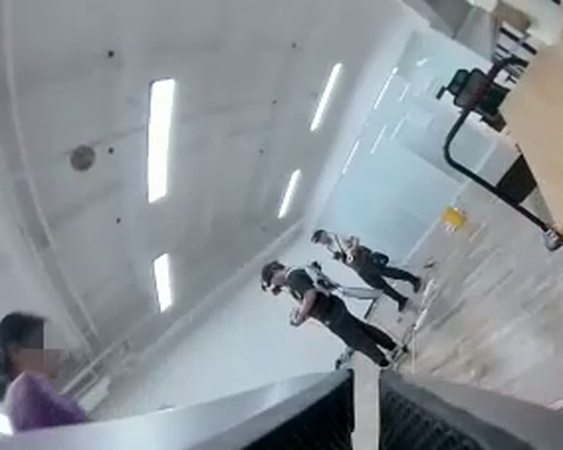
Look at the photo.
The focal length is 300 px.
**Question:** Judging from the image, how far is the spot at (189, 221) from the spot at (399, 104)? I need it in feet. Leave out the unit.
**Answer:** 13.9

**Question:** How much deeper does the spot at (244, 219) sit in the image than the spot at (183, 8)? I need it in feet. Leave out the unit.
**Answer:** 12.8

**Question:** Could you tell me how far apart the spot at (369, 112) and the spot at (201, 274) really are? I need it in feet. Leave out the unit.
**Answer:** 14.4

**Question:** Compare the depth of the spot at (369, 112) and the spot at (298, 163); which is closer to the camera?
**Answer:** spot at (369, 112)

